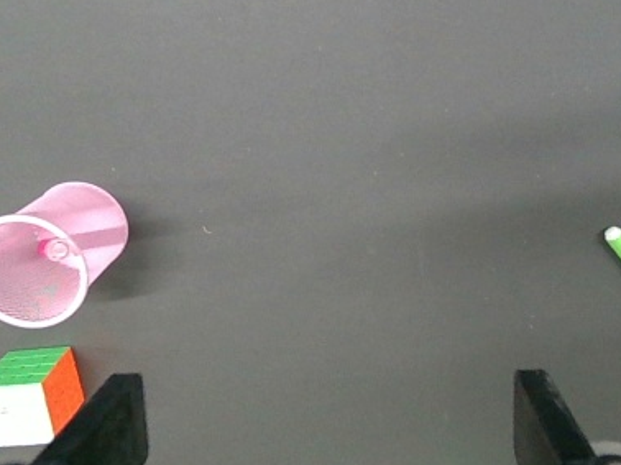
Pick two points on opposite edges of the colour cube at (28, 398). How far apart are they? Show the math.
Real size: about 8.3 cm
Opposite edges: (22, 351), (34, 444)
Size in the image = sqrt((34 - 22)^2 + (444 - 351)^2) = 94 px
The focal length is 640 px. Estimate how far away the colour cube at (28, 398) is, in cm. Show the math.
Distance from the camera = focal length * real size / size in the image = 640 * 8.3 / 94 = 56.5 cm
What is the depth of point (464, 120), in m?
0.533
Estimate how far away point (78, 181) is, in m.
0.547
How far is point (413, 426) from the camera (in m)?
0.615
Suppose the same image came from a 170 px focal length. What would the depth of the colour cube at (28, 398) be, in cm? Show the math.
Distance from the camera = focal length * real size / size in the image = 170 * 8.3 / 94 = 15.0 cm
